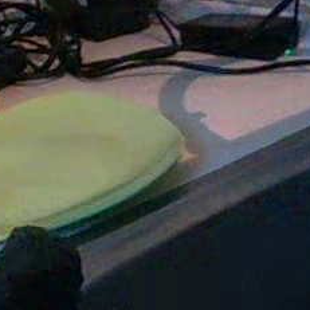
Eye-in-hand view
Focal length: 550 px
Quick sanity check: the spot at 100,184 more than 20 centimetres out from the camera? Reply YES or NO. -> YES
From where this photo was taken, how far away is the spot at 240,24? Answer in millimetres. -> about 593 millimetres
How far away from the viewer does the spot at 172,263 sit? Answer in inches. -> about 12.8 inches
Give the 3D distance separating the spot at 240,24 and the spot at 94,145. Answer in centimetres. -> about 25.3 centimetres
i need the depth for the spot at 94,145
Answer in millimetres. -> about 433 millimetres
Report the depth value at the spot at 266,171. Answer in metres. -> about 0.365 metres
